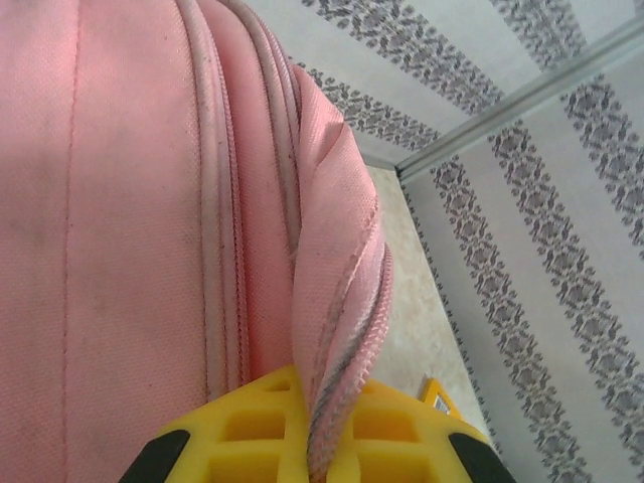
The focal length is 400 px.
In camera coordinates, the student bag at [121, 200] has a depth of 10.9 centimetres.
A straight line from the spot at [640, 229] to the student bag at [121, 200] would be 76.7 centimetres long.
The spot at [221, 342] sits 10.4 centimetres from the camera.
The distance from the camera to the spot at [145, 285] is 10.5 centimetres.
The spot at [239, 291] appears at a camera distance of 10.7 centimetres.
As far as I can tell, the spot at [65, 267] is 10.3 centimetres from the camera.
The range from the camera to the spot at [459, 302] is 81.7 centimetres.
In camera coordinates, the spot at [640, 229] has a depth of 62.1 centimetres.
